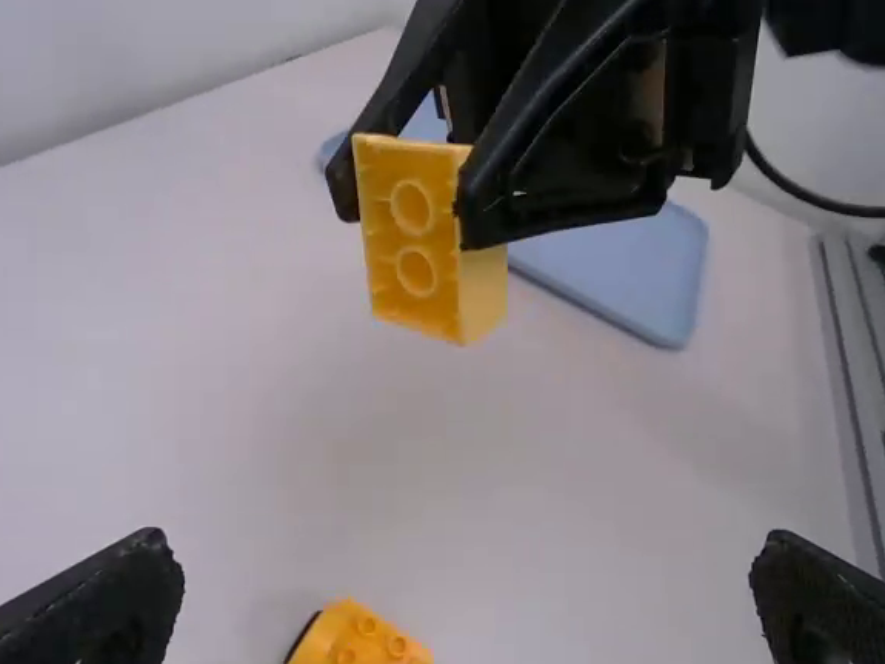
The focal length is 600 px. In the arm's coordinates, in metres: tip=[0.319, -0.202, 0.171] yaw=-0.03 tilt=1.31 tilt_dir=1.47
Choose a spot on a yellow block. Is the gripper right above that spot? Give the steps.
Yellow block: at (416, 251)
Where the gripper would land: below the image
Error right in the image ~ -0.014 m
Error up in the image ~ 0.065 m
Image right, in the arm's axes = (cos(yaw), sin(yaw)) = (cos(-0.03), sin(-0.03)) = (1.000, -0.030)
Image up, in the arm's axes = (-sin(yaw), cos(yaw)) = (0.030, 1.000)
Move = error right * image right + error up * image up = -0.014 * (1.000, -0.030) + 0.065 * (0.030, 1.000) = (-0.012, 0.065) m
New position = tip + move = (0.319, -0.202) + (-0.012, 0.065) = (0.307, -0.137) m
Distance to move = sqrt((-0.012)**2 + 0.065**2) = 0.066 m
Lined up (within 0.02 m)? 0.066 >= 0.02, so no
